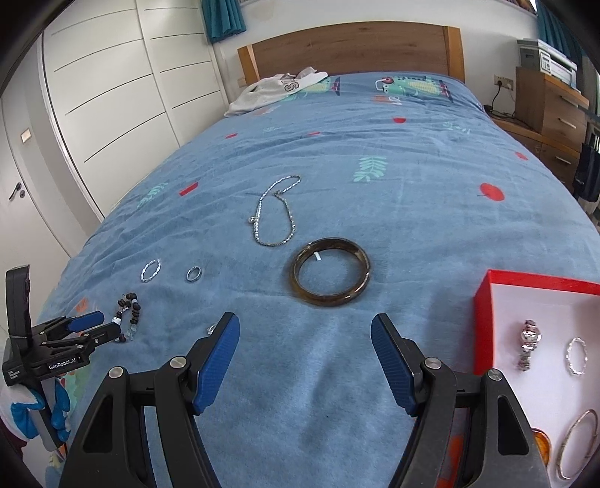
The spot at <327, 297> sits 19.2 centimetres from the camera.
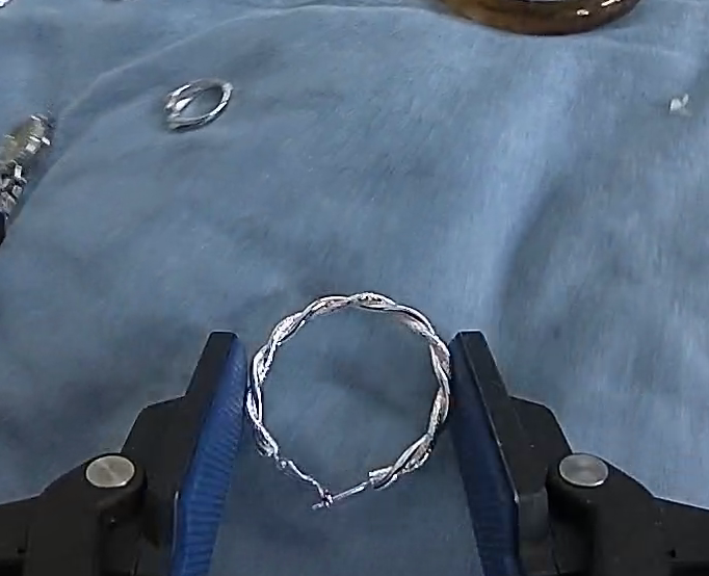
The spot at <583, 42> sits 16.0 centimetres from the camera.
